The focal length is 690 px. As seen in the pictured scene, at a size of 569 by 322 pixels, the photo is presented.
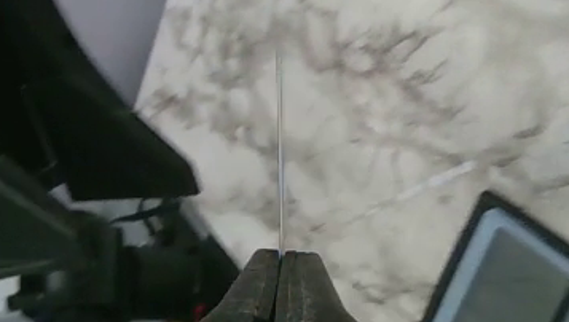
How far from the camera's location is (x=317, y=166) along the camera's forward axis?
487mm

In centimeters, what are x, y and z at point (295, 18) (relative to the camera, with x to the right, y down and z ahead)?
(0.9, -10.9, 53.4)

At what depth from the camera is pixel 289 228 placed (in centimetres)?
50.7

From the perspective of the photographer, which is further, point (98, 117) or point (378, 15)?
point (378, 15)

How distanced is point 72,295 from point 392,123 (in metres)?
0.26

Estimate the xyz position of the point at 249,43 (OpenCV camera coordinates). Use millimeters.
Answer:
(-29, -99, 589)

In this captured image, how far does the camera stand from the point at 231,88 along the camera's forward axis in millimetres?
604

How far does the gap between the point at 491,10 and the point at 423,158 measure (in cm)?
9.1

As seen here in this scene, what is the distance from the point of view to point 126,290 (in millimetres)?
537

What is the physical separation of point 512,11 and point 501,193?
97 millimetres

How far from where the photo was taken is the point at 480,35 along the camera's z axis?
14.86 inches

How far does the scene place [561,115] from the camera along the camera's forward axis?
328 mm

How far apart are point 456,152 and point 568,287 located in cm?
10.4

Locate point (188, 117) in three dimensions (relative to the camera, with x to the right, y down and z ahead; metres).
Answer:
(-0.091, -0.042, 0.671)

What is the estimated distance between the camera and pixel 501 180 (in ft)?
1.16

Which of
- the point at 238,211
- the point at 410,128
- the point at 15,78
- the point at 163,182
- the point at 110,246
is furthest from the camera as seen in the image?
the point at 238,211

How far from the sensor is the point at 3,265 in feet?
0.73

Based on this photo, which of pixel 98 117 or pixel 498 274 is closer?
pixel 98 117

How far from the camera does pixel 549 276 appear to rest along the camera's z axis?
31.3 cm

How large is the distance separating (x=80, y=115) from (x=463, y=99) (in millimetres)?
214

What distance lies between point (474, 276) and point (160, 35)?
1.645ft

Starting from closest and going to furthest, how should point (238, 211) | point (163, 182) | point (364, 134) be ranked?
point (163, 182)
point (364, 134)
point (238, 211)
